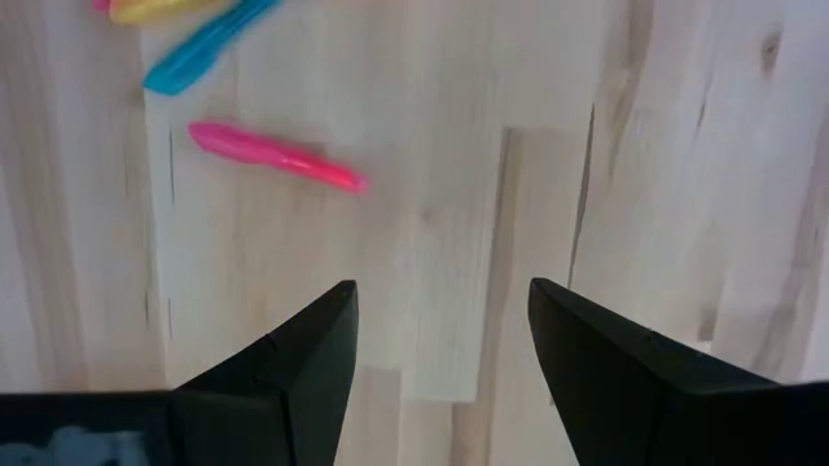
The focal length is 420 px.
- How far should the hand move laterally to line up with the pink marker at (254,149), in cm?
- Best guess: 8.8 cm left.
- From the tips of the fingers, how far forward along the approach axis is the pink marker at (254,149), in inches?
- 4.4 in more.
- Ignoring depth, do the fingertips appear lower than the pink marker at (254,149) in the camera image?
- Yes.
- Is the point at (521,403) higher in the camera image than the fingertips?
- No.
